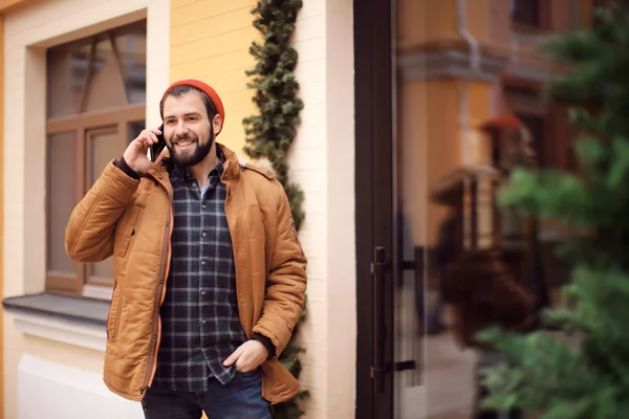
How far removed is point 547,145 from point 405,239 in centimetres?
88

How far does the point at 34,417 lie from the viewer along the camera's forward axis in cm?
485

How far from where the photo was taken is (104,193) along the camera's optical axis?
233cm

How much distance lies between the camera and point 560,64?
107 cm

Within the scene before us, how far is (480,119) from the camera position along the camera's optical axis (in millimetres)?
2580

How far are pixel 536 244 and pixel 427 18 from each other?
1.12m

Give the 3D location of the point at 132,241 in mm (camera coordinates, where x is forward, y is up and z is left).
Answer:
(2402, -106, 603)

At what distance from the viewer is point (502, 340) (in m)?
1.03

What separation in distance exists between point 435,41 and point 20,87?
3584mm

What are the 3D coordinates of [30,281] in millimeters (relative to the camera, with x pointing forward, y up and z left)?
(5266, -522, 2059)

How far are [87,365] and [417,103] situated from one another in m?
2.77

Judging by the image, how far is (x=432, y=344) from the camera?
289cm

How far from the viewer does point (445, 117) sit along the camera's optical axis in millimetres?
2799

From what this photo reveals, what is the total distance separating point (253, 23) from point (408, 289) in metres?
1.40

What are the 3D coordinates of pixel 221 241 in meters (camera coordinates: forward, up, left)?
(2.42, -0.11, 0.31)

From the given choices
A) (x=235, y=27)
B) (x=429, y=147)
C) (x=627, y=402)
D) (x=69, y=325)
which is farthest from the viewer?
(x=69, y=325)

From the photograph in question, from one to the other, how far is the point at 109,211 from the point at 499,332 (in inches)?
64.1

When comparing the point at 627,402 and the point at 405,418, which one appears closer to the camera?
the point at 627,402

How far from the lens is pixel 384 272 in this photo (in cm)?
304

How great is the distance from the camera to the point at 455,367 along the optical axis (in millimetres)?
2746

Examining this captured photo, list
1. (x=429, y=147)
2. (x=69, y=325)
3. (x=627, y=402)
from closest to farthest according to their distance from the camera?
(x=627, y=402) < (x=429, y=147) < (x=69, y=325)

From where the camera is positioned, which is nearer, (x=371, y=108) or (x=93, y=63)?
(x=371, y=108)

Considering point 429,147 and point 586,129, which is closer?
point 586,129
